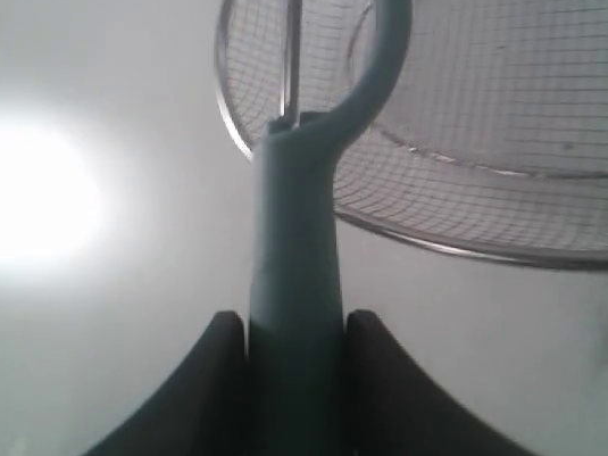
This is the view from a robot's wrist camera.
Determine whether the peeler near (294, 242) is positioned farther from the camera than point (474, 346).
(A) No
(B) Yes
(A) No
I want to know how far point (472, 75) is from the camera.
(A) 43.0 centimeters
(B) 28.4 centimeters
(B) 28.4 centimeters
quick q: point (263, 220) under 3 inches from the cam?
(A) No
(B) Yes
(A) No
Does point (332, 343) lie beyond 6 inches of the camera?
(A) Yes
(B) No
(B) No
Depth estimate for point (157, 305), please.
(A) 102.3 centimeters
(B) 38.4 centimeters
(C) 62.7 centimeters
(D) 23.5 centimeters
(B) 38.4 centimeters
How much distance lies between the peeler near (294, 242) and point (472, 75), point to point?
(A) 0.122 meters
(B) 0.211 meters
(B) 0.211 meters
